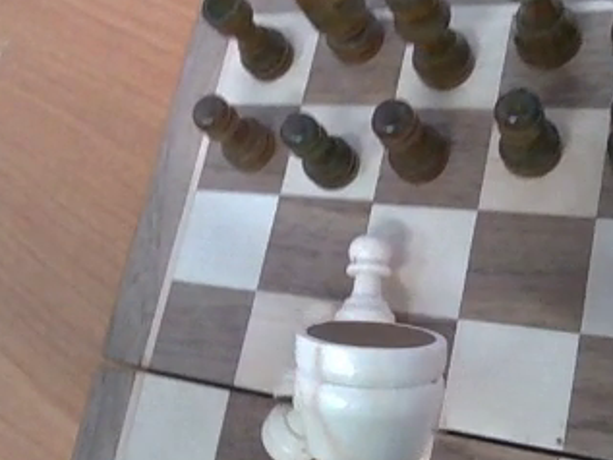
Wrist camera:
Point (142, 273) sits 0.243 meters from the camera.
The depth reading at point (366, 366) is 0.079 meters.
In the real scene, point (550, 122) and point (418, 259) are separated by 0.049 meters, point to point.
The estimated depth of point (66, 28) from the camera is 0.338 meters.
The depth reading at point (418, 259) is 0.203 meters.
